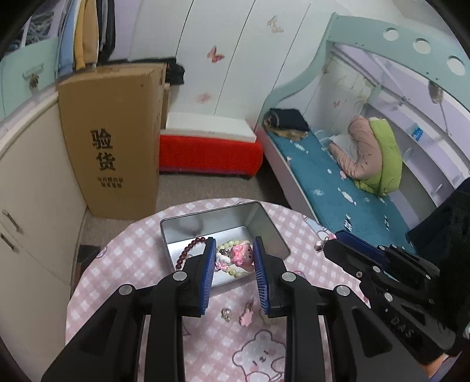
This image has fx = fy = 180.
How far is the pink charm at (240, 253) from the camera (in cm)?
13.2
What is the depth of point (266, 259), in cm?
9.4
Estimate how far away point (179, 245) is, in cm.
25.6
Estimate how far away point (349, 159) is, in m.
1.265
